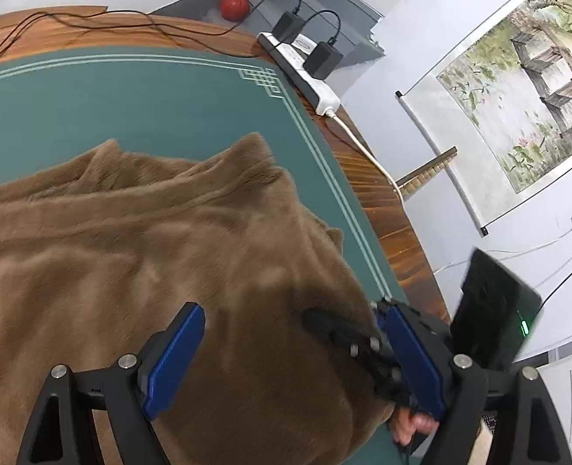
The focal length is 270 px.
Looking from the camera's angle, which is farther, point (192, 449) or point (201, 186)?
point (201, 186)

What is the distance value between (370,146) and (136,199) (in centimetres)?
135.6

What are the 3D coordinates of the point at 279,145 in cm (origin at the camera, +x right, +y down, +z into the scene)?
(-0.9, -11.2, 33.3)

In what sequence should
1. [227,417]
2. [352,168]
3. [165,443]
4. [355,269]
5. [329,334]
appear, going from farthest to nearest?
[352,168]
[355,269]
[329,334]
[227,417]
[165,443]

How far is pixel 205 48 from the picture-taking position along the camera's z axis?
14.31 inches

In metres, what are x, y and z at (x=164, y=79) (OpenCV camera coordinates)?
(-0.162, -0.201, 0.284)

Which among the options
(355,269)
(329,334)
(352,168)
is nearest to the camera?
(329,334)

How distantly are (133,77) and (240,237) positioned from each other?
0.267 meters

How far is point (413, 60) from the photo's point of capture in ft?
3.326

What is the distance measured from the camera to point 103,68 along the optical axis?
240 mm

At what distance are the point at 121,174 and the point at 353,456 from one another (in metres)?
0.315

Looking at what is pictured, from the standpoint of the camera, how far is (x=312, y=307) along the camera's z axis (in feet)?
0.589

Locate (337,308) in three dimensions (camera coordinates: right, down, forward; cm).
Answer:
(3.6, 5.3, 18.1)

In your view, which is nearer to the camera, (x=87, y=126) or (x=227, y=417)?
(x=227, y=417)

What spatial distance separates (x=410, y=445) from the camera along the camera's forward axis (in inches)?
6.82

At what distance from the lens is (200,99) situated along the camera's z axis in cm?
30.0

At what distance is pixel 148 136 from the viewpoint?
238 mm

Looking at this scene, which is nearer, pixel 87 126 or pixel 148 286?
pixel 148 286

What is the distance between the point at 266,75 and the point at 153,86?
0.693 ft

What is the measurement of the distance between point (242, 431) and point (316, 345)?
0.253ft

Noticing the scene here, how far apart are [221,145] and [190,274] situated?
6.66 inches

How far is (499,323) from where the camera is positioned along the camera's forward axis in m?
0.111

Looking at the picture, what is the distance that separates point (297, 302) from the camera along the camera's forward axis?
0.182 meters
